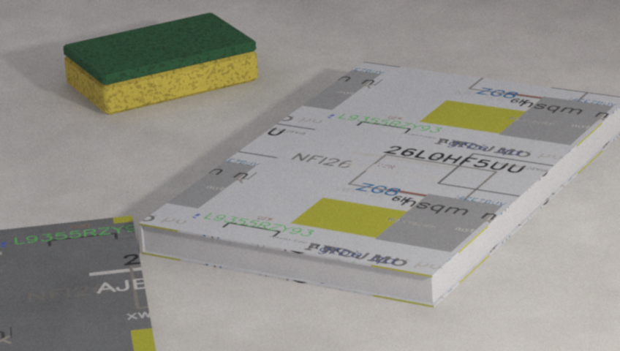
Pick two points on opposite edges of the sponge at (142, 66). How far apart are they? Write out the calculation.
Physical span ≈ 10.9 cm
Opposite edges: (68, 83), (255, 42)
Apparent span = √((255 − 68)² + (83 − 42)²) = 191 px
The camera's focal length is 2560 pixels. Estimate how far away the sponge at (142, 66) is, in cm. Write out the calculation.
Distance = focal length × physical span ÷ apparent span = 2560 × 10.9 ÷ 191 = 146.1 cm
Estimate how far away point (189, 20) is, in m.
1.476
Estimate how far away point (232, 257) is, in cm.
121.6
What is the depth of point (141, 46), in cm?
144.0
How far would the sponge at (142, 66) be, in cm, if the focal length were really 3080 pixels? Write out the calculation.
Distance = focal length × physical span ÷ apparent span = 3080 × 10.9 ÷ 191 = 175.8 cm
